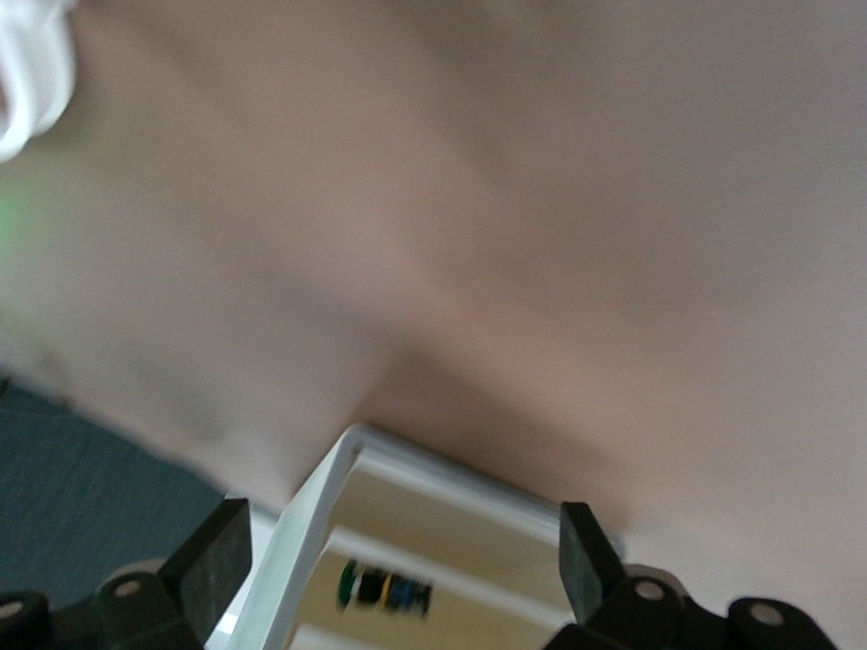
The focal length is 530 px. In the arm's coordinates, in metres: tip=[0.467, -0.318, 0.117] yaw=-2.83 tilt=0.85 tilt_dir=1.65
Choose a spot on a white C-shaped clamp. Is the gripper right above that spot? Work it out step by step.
White C-shaped clamp: pixel (37, 61)
Where the gripper would land: (483, 255)
Offset right in the picture ≈ -0.174 m
Offset up in the picture ≈ 0.076 m
Picture right, in the arm's axes = (cos(yaw), sin(yaw)) = (cos(-2.83), sin(-2.83)) = (-0.952, -0.307)
Picture up, in the arm's axes = (-sin(yaw), cos(yaw)) = (0.307, -0.952)
Move = offset right · picture right + offset up · picture up = -0.174 · (-0.952, -0.307) + 0.076 · (0.307, -0.952) = (0.189, -0.019) m
New position = tip + move = (0.467, -0.318) + (0.189, -0.019) = (0.656, -0.337) m
Length of the move = √(0.189² + (-0.019)²) = 0.190 m
Lined up (within 0.02 m)? 0.190 ≥ 0.02, so no
